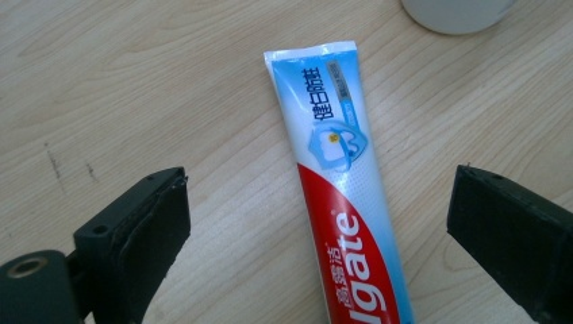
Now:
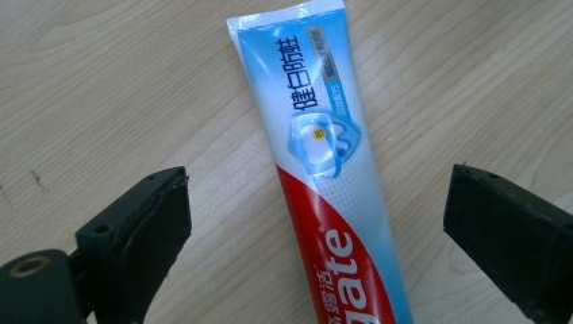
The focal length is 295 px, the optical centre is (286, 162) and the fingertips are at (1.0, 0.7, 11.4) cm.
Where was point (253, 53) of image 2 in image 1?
[283, 78]
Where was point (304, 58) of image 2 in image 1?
[324, 83]
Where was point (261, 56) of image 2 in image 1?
[289, 80]
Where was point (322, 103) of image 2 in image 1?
[337, 115]
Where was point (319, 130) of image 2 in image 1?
[334, 135]
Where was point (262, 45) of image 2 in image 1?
[291, 72]
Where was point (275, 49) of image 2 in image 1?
[300, 76]
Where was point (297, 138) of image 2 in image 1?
[316, 140]
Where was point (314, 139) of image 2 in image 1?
[329, 142]
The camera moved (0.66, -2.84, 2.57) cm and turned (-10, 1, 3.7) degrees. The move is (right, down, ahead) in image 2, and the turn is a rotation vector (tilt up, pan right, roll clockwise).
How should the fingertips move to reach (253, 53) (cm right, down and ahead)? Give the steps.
Same point in image 1: (283, 78)
Lens distortion: small
Corrected for the turn = (283, 78) rotated by (10, -1, -3.7) degrees = (270, 19)
Shift in y = 19 − 53 = -34 px
Pixels from centre = 19 − 162 = -143 px
Depth = (focal length × move down − pixels from centre × move ahead) / shift = (295 × (-2.84) − (-143) × 2.57) / (-34) = (-837.8 − (-367.51)) / (-34) = -470.29 / (-34) = 13.8 cm
Right of the camera = (x − centre x) × depth / focal length = (253 − 286) × 13.8 / 295 = -1.5 cm
Down from the camera = (y − centre y) × depth / focal length = (53 − 162) × 13.8 / 295 = -5.1 cm
Offset = (right, down, depth) − fingertips = (-1.5, -5.1, 13.8) − (1.0, 0.7, 11.4) = (-2.5, -5.8, 2.4) cm
Between the fingers? no
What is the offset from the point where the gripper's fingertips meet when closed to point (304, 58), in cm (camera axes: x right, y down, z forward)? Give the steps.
Same point in image 1: (324, 83)
Lens distortion: small
Corrected for the turn = (324, 83) rotated by (10, -1, -3.7) degrees = (314, 22)
Shift in y = 22 − 58 = -36 px
Pixels from centre = 22 − 162 = -140 px
Depth = (focal length × move down − pixels from centre × move ahead) / shift = (295 × (-2.84) − (-140) × 2.57) / (-36) = (-837.8 − (-359.8)) / (-36) = -478 / (-36) = 13.3 cm
Right of the camera = (x − centre x) × depth / focal length = (304 − 286) × 13.3 / 295 = 0.8 cm
Down from the camera = (y − centre y) × depth / focal length = (58 − 162) × 13.3 / 295 = -4.7 cm
Offset = (right, down, depth) − fingertips = (0.8, -4.7, 13.3) − (1.0, 0.7, 11.4) = (-0.2, -5.4, 1.9) cm
Between the fingers? no
